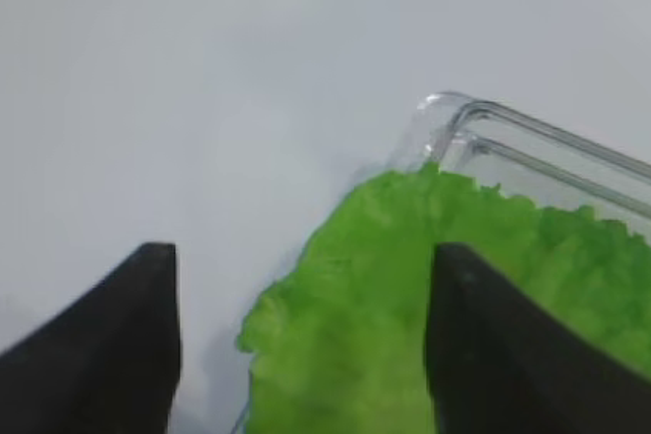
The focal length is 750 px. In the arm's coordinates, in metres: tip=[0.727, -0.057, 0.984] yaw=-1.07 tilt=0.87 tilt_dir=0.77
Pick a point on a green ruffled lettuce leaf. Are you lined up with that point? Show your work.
Green ruffled lettuce leaf: pixel (350, 382)
Spot straight below the gripper: (391, 371)
Offset right in the image ≈ -0.010 m
Offset up in the image ≈ -0.003 m
Image right, in the arm's axes = (cos(yaw), sin(yaw)) = (cos(-1.07), sin(-1.07)) = (0.480, -0.877)
Image up, in the arm's axes = (-sin(yaw), cos(yaw)) = (0.877, 0.480)
Move = offset right · image right + offset up · image up = -0.010 · (0.480, -0.877) + (-0.003) · (0.877, 0.480) = (-0.007, 0.007) m
Target = tip + move = (0.727, -0.057) + (-0.007, 0.007) = (0.720, -0.050) m
Distance to move = √((-0.007)² + 0.007²) = 0.010 m
Lined up (within 0.02 m)? 0.010 < 0.02, so yes
